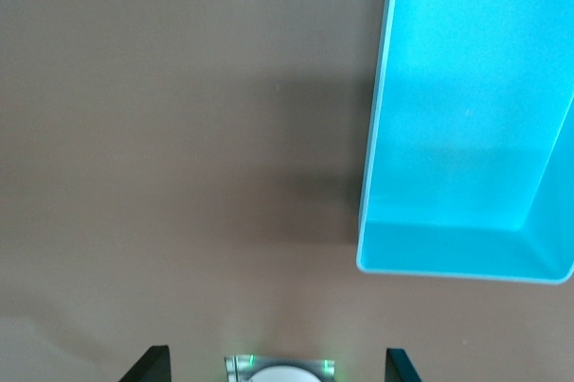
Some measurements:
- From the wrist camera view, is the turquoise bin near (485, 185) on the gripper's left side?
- No
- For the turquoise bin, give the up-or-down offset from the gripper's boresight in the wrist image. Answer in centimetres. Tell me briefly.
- Approximately 7.4 cm up.
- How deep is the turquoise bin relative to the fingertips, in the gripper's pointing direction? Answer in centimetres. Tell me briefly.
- Approximately 30.3 cm.
